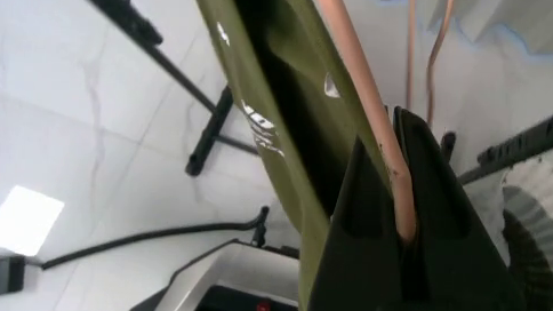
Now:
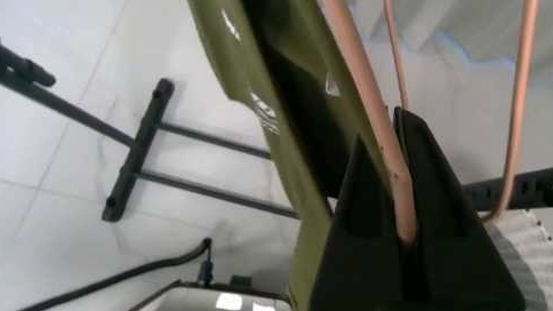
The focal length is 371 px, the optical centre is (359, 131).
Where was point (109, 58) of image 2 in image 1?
[201, 40]
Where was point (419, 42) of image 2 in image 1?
[475, 34]
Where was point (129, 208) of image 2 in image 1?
[207, 166]
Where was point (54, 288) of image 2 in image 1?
[144, 226]
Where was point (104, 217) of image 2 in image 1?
[187, 171]
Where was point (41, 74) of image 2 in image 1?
[154, 33]
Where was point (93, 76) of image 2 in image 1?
[187, 54]
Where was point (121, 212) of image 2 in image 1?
[200, 168]
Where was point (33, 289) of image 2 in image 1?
[130, 225]
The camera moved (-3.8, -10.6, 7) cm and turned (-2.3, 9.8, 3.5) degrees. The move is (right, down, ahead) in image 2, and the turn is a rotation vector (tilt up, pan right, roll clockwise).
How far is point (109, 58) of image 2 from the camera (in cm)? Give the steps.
In image 1: (201, 40)
Lens distortion: small
Without the rotation = (201, 40) rotated by (2.3, -9.8, -3.5) degrees = (110, 27)
Disparity in y = 27 - 58 = -31 px
Pixels from centre = 27 - 131 = -104 px
Depth = (focal length * move down - pixels from centre * move ahead) / disparity = (371 * (-10.6) - (-104) * 7) / (-31) = (-3932.6 - (-728)) / (-31) = -3204.6 / (-31) = 103.4 cm
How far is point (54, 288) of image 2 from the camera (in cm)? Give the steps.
In image 1: (144, 226)
Lens distortion: small
Without the rotation = (144, 226) rotated by (2.3, -9.8, -3.5) degrees = (59, 237)
Disparity in y = 237 - 288 = -51 px
Pixels from centre = 237 - 131 = 106 px
Depth = (focal length * move down - pixels from centre * move ahead) / disparity = (371 * (-10.6) - 106 * 7) / (-51) = (-3932.6 - 742) / (-51) = -4674.6 / (-51) = 91.7 cm
